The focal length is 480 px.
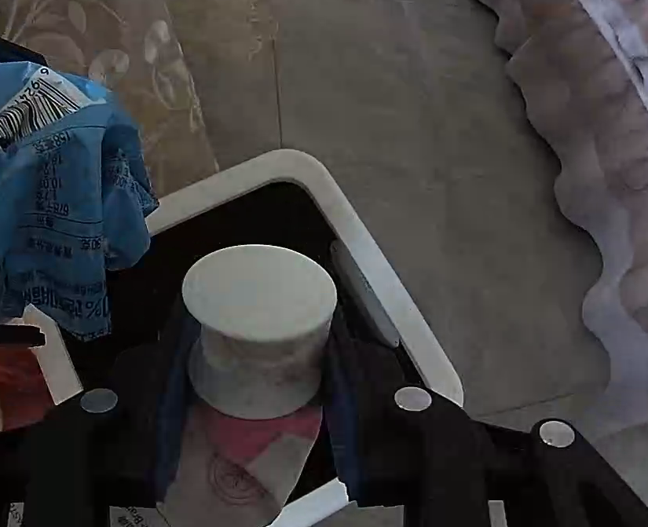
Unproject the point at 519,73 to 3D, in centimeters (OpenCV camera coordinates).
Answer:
(34.5, -30.9, 73.6)

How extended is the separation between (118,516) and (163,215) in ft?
0.67

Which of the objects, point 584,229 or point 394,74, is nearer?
point 584,229

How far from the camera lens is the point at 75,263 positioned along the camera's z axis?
9.2cm

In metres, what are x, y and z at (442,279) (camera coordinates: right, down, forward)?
(0.156, 0.024, 0.625)

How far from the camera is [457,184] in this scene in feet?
2.24

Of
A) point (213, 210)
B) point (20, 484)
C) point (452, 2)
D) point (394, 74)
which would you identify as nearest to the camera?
point (20, 484)

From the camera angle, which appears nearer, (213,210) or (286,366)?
(286,366)

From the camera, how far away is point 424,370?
274 millimetres

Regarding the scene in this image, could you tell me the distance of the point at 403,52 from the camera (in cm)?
76.6

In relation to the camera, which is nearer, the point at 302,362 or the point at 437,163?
the point at 302,362

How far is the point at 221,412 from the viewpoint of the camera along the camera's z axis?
0.10m

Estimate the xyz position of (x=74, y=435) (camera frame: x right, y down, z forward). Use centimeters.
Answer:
(-3.8, 2.9, 6.6)

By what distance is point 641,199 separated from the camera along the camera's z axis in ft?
1.67

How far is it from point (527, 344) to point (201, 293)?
24.14 inches

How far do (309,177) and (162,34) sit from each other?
0.13m

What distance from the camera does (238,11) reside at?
0.36 meters

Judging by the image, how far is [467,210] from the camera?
2.199 ft

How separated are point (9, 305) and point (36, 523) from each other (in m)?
0.07

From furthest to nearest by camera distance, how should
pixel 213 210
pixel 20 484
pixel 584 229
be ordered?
pixel 584 229 > pixel 213 210 > pixel 20 484

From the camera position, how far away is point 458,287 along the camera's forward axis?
24.59 inches

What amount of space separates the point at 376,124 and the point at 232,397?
65.4 centimetres

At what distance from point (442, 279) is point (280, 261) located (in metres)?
0.55
